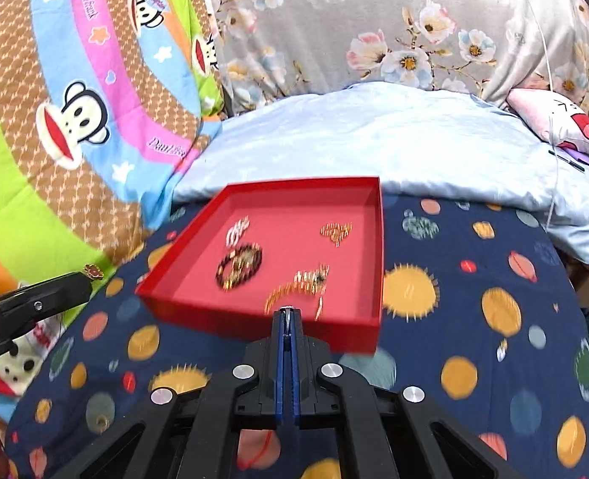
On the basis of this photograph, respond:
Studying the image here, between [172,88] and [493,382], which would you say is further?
[172,88]

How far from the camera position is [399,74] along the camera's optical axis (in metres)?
0.871

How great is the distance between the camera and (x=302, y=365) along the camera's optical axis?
80mm

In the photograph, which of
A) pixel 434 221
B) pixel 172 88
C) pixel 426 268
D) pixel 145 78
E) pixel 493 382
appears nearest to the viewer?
pixel 493 382

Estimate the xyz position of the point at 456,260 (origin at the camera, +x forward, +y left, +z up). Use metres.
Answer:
(0.261, -0.188, -0.021)

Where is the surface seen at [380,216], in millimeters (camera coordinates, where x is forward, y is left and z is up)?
(275, -94, 26)

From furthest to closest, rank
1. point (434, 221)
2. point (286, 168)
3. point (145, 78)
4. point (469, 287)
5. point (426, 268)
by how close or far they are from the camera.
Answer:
point (145, 78) → point (286, 168) → point (434, 221) → point (426, 268) → point (469, 287)

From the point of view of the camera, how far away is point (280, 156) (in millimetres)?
515

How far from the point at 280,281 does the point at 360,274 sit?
8.8 cm

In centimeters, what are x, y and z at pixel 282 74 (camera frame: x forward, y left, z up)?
(99.8, 4.7, 73.6)

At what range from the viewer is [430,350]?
18.6cm

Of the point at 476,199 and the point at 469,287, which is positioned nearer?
the point at 469,287

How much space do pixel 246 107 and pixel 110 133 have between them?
30.88 inches

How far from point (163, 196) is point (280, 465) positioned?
50.1 centimetres

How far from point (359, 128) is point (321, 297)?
0.511 metres

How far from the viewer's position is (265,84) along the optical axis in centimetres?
105.3

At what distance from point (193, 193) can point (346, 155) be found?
300 millimetres

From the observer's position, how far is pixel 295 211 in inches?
15.50

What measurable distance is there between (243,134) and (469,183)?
611 millimetres

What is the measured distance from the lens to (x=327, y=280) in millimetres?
275

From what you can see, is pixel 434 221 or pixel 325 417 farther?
pixel 434 221

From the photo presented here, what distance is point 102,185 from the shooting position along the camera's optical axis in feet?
1.392

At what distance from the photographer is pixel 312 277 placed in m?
0.280
